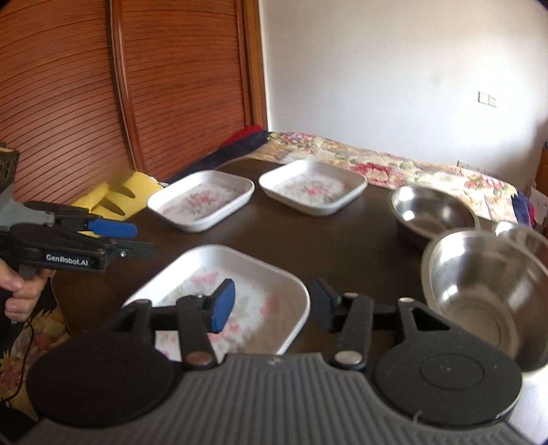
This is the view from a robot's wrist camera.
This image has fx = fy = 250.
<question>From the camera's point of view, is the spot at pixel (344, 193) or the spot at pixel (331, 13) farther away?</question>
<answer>the spot at pixel (331, 13)</answer>
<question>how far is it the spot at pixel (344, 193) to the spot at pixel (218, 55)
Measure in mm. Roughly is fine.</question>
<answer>1041 millimeters</answer>
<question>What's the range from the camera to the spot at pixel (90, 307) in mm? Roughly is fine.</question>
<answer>212 millimeters</answer>
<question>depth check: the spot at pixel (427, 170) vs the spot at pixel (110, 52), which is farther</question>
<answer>the spot at pixel (427, 170)</answer>
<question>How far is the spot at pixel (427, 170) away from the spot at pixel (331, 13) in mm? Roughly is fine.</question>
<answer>1536 millimeters</answer>
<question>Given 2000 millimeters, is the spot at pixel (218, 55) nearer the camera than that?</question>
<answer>yes</answer>
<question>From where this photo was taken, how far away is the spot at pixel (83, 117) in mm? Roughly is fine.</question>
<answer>607 millimeters</answer>
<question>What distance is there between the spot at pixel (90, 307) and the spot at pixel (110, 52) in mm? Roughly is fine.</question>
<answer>882 millimeters</answer>
